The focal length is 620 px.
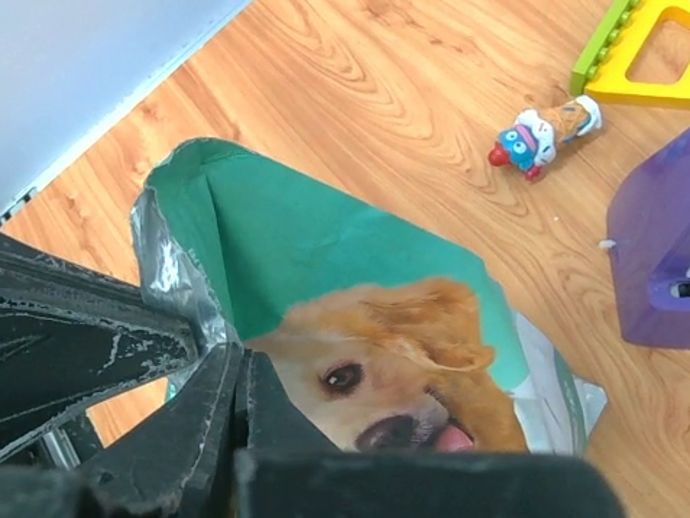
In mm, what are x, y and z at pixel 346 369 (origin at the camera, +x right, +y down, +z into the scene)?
(0, 31, 175)

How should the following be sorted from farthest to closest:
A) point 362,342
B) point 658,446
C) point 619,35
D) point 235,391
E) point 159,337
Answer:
point 619,35
point 658,446
point 362,342
point 159,337
point 235,391

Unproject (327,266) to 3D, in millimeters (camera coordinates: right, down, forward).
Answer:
(-5, 2, 176)

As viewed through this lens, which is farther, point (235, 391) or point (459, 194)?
point (459, 194)

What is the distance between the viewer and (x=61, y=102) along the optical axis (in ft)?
2.050

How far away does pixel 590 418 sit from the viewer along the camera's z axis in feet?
1.386

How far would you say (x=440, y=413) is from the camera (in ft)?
0.611

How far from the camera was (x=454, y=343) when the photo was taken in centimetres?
19.3

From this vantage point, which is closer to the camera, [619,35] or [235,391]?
[235,391]

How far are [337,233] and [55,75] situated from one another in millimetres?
542

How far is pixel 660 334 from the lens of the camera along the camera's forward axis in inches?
16.01

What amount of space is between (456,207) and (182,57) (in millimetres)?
334

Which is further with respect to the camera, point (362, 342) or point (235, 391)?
point (362, 342)

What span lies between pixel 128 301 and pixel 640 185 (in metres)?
0.342

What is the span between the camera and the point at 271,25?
1.974 ft

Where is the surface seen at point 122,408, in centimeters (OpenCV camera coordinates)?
(-19.1, 12.8, 50.9)

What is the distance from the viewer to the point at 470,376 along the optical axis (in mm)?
192

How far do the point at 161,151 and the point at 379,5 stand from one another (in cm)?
24.2

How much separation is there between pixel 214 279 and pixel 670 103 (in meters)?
0.435

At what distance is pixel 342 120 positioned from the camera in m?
0.547

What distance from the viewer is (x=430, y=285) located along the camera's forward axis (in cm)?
19.3

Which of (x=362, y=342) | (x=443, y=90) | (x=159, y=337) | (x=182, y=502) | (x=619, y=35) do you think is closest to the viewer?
(x=182, y=502)

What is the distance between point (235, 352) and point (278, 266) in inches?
1.51
